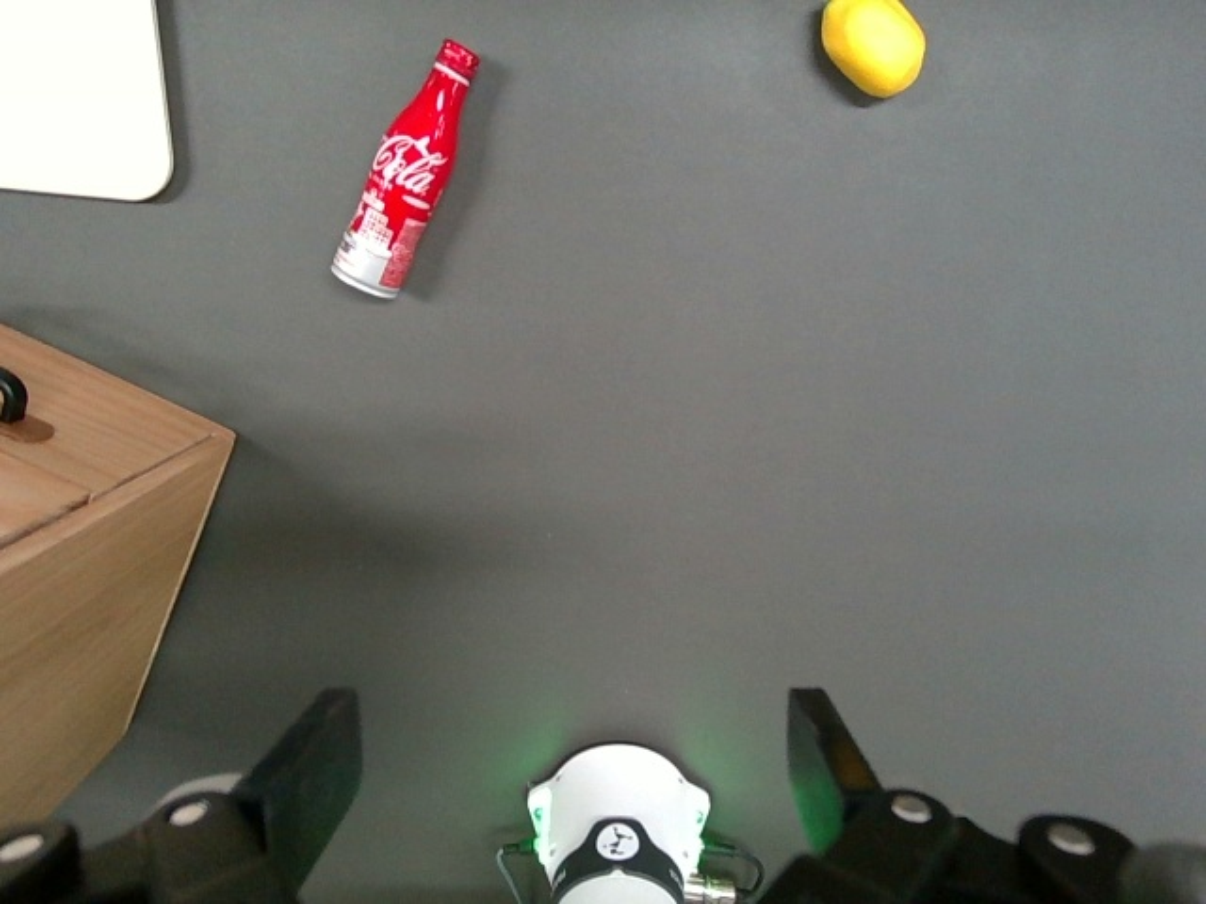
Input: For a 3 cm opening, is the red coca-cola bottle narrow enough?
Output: Nope.
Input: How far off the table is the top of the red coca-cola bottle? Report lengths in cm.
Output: 5.0 cm.
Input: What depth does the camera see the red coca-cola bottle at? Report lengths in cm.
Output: 51.1 cm.
